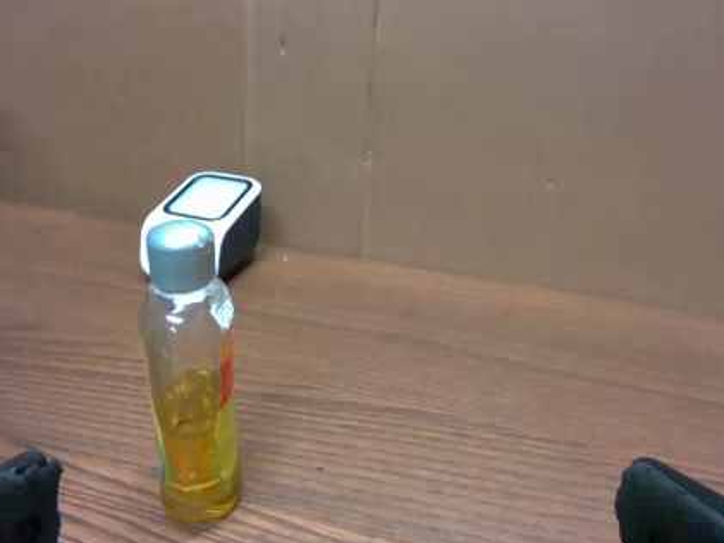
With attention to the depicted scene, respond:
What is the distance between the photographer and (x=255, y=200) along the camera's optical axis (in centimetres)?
58.7

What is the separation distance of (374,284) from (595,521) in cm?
32.8

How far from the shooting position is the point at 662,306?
1.932ft

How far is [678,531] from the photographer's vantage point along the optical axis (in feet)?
0.260

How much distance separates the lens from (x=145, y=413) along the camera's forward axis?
1.259ft

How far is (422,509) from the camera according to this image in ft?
1.062

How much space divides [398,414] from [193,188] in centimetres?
34.2

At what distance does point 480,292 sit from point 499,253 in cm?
5.4

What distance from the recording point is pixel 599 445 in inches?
15.15

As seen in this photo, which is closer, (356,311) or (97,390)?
(97,390)

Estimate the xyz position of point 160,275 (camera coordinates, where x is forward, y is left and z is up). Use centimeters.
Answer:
(25.4, 9.3, -0.2)

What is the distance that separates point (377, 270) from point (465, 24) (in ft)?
0.877

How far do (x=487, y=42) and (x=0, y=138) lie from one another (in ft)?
2.091

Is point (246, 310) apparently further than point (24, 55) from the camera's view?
No

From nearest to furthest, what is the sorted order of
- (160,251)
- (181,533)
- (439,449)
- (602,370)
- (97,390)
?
(160,251)
(181,533)
(439,449)
(97,390)
(602,370)

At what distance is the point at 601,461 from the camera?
0.371 metres

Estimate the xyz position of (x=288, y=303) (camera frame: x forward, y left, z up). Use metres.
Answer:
(0.544, 0.073, -0.031)

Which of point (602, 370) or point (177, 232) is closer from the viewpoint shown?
point (177, 232)

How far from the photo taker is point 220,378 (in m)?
0.276

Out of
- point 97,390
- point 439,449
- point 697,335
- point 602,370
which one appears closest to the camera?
point 439,449

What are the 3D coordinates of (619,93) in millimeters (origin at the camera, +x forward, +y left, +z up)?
(528, -242, 167)

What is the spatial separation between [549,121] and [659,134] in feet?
0.333

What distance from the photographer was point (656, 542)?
0.085 meters
